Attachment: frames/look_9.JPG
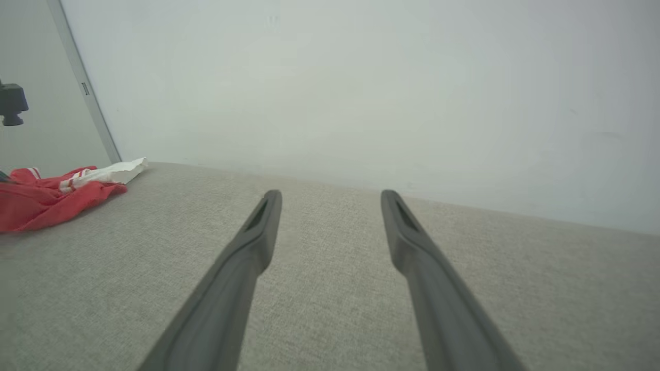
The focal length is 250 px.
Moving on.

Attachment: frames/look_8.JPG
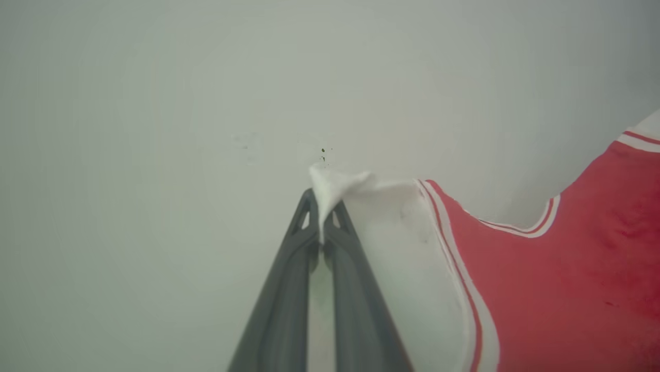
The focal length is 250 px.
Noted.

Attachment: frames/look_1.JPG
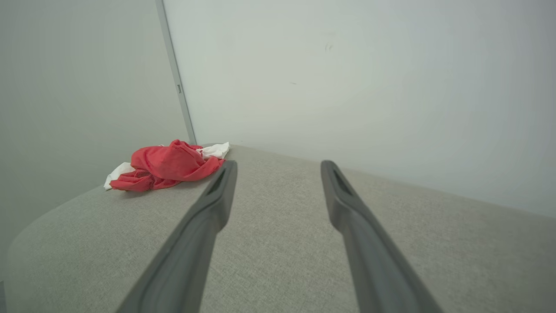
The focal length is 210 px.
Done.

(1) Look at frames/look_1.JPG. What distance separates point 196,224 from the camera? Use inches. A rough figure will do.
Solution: ~3 in
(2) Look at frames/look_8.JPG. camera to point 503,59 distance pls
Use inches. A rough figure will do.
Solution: ~13 in
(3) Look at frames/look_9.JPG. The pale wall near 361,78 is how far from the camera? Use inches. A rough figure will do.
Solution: ~18 in
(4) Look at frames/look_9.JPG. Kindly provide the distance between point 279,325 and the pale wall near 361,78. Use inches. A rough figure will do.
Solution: ~16 in
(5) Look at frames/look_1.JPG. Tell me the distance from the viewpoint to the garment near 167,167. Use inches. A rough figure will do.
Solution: ~15 in
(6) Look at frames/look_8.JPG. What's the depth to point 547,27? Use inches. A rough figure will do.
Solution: ~13 in
